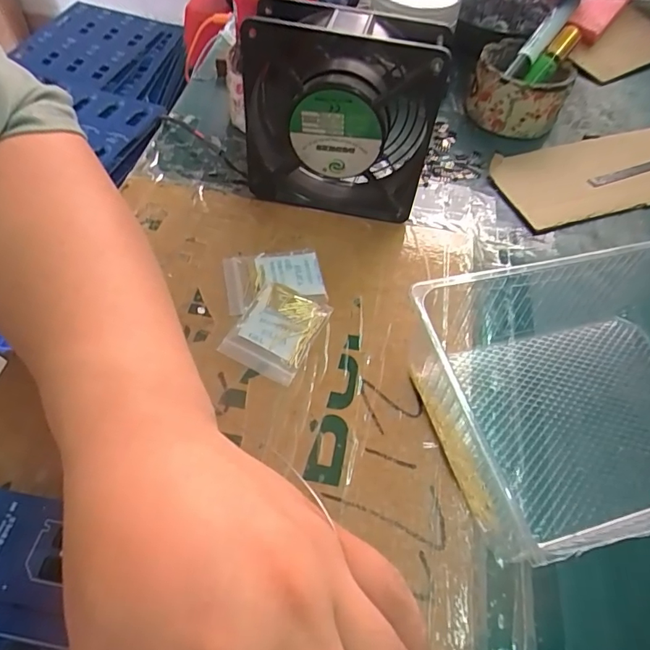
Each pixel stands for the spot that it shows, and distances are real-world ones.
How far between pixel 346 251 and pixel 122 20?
0.66 meters

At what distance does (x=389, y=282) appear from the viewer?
31.4 centimetres

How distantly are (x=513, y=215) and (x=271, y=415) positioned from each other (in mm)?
242

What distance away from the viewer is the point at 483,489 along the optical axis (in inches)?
9.35

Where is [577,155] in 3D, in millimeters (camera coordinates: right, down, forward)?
(212, -142, 398)

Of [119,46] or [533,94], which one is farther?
[119,46]

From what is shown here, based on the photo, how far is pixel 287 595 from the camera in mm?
130

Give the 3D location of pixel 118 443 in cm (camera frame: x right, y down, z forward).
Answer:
(-7.0, 4.0, 16.1)

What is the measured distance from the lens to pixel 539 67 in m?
0.40

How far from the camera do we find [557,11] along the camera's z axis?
0.41 meters

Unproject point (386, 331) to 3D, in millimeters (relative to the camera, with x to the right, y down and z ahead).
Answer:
(38, 4, 292)

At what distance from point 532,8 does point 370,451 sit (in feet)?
1.62

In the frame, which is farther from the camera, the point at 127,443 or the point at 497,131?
the point at 497,131

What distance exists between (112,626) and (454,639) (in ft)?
0.48

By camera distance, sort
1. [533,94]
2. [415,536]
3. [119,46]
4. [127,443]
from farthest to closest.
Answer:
1. [119,46]
2. [533,94]
3. [415,536]
4. [127,443]

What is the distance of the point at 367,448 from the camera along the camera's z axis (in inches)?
9.82

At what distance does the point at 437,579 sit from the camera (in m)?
0.22

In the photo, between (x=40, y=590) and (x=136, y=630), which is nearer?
(x=136, y=630)

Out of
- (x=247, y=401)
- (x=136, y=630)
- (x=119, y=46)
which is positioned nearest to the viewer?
(x=136, y=630)

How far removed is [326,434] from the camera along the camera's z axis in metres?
0.25

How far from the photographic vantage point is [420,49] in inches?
10.22

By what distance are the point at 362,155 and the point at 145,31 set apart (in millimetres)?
603

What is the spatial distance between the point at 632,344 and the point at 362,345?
169 millimetres
